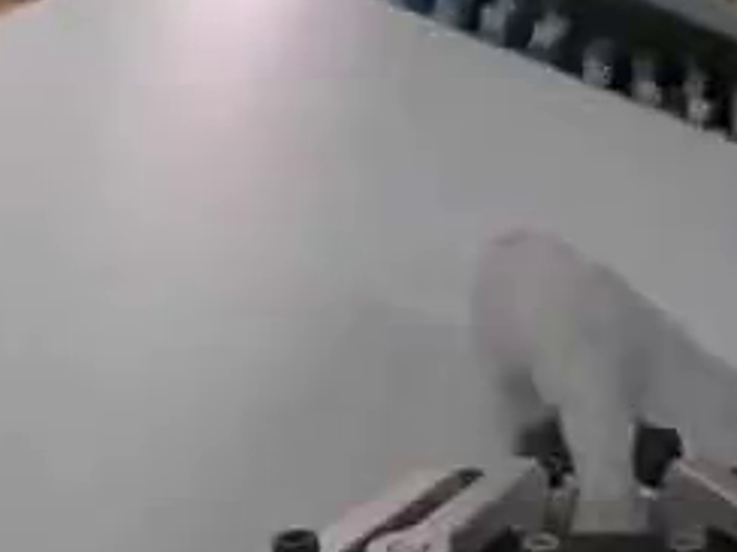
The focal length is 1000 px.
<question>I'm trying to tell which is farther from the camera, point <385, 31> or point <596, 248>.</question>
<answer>point <385, 31></answer>
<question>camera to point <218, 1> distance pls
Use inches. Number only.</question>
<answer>18.6</answer>
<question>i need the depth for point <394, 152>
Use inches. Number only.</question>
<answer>15.4</answer>
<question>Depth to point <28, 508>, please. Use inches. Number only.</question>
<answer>8.3</answer>
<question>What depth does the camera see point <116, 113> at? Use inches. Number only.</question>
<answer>14.1</answer>
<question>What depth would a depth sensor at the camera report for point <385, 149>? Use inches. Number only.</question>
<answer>15.4</answer>
